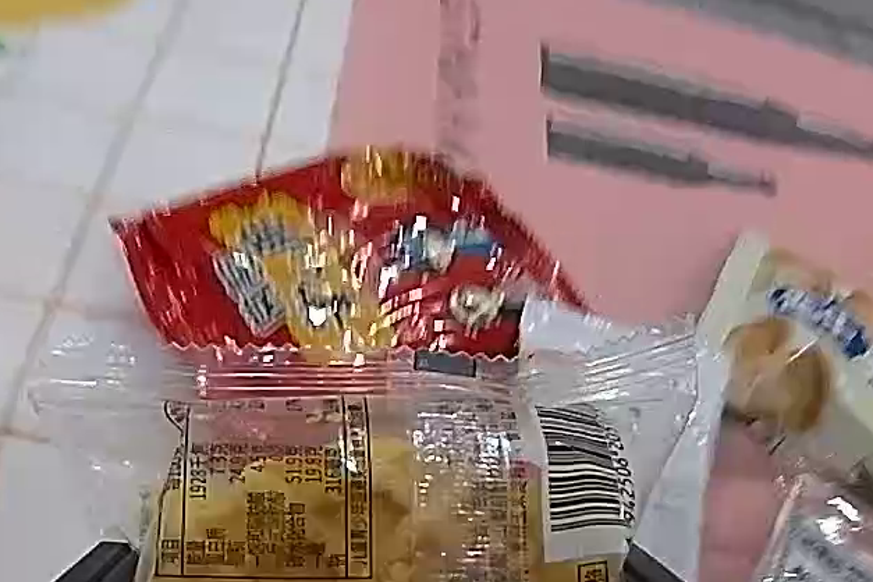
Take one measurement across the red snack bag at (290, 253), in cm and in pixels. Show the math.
Actual size ≈ 12.5 cm
Edges: (126, 256), (546, 250)
Size in pixels = sqrt((546 - 126)^2 + (256 - 250)^2) = 420 px
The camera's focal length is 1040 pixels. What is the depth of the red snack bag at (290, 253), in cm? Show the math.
Distance = focal length * actual size / size in pixels = 1040 * 12.5 / 420 = 31.0 cm
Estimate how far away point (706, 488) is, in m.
0.289
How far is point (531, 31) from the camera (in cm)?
45.1
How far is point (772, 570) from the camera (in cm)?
24.7
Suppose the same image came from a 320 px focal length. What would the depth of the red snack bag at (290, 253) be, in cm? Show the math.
Distance = focal length * actual size / size in pixels = 320 * 12.5 / 420 = 9.5 cm
